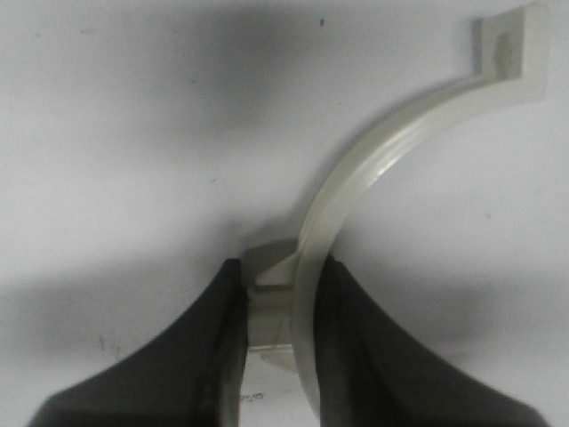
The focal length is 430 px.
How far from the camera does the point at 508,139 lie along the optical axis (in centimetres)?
13.2

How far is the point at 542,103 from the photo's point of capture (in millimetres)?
131

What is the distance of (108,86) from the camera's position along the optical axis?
0.113 meters

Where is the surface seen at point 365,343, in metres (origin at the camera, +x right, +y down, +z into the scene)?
(0.015, 0.027, 0.080)

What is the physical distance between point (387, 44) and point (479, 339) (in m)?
0.100

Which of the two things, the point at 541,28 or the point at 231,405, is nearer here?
the point at 231,405

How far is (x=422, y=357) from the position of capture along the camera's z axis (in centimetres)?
7.6

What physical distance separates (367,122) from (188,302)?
7.4cm

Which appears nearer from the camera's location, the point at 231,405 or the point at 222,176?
the point at 231,405

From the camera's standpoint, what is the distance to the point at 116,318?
126 millimetres

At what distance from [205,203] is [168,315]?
1.39 inches

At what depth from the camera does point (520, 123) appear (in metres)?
0.131

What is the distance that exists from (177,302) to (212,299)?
0.113ft

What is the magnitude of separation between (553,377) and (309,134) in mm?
123

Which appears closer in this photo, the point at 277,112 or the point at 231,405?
the point at 231,405

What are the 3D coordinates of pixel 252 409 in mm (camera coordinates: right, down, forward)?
(-11, 68, 139)

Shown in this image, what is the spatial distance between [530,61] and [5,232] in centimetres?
14.6

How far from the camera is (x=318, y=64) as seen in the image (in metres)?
0.119

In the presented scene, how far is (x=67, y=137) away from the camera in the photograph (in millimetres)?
114

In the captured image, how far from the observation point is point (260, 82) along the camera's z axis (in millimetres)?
118

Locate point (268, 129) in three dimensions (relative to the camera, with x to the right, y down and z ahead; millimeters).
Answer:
(-5, -18, 121)
